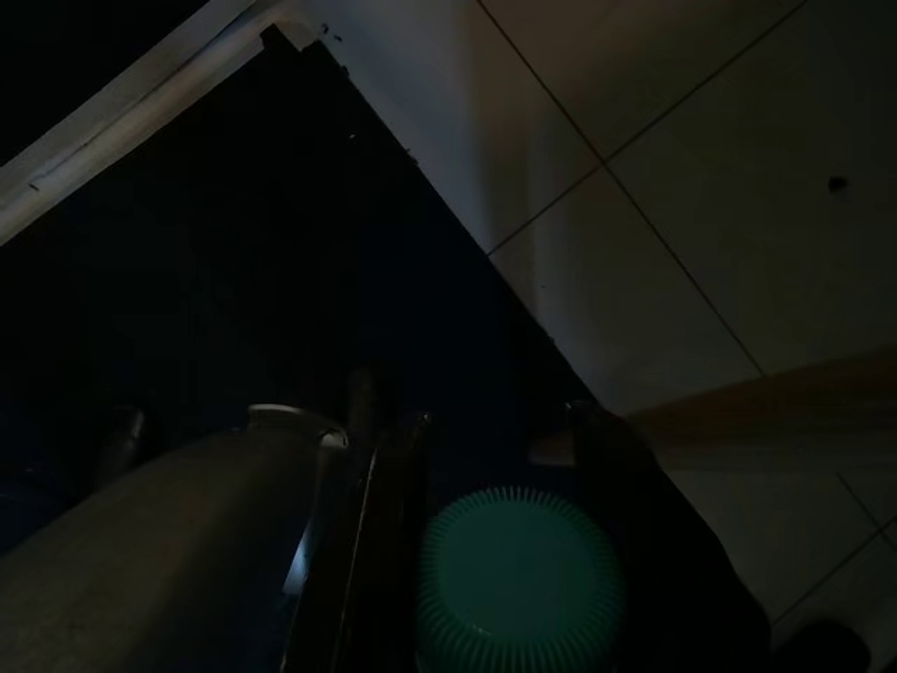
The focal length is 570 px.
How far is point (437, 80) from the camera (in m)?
0.630
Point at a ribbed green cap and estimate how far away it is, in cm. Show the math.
Location: (522, 592)
Opposite edges: (419, 580), (622, 580)
Size in pixels = 622 - 419 = 203 px
Actual size: about 2.6 cm
Distance from the camera = focal length * actual size / size in pixels = 570 * 2.6 / 203 = 7.3 cm
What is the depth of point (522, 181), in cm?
65.1
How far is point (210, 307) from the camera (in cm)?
62.6
